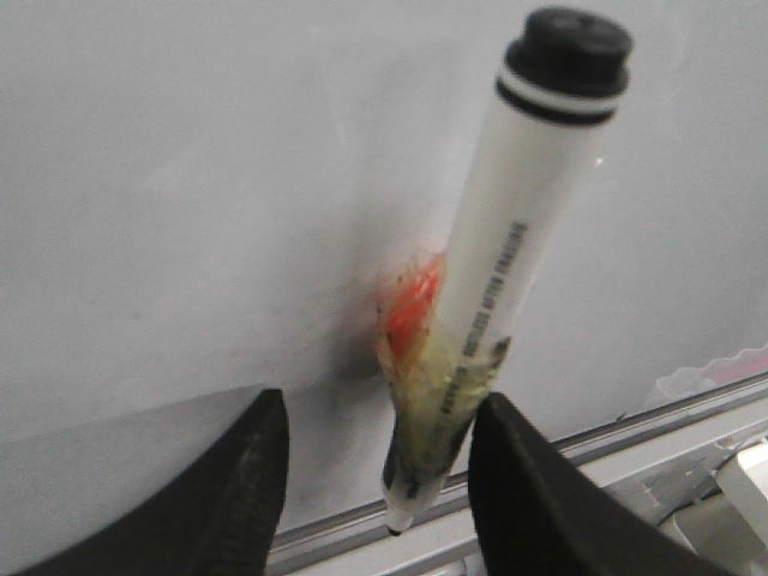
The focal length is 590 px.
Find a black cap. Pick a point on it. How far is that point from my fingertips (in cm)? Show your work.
Where the fingertips would meet: at (382, 432), depth: about 11.6 cm
Black cap: at (571, 51), depth: about 6.6 cm
Forward = object depth - fingertip depth = 6.6 - 11.6 = -5.0 cm
Right of the fingertips: about 2.1 cm
Down from the fingertips: about -5.7 cm
Distance = sqrt(forward^2 + right^2 + down^2) = sqrt((-5.0)^2 + 2.1^2 + (-5.7)^2) = 7.9 cm
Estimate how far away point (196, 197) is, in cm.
9.0
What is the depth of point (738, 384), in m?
0.284
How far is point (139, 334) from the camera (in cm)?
10.2
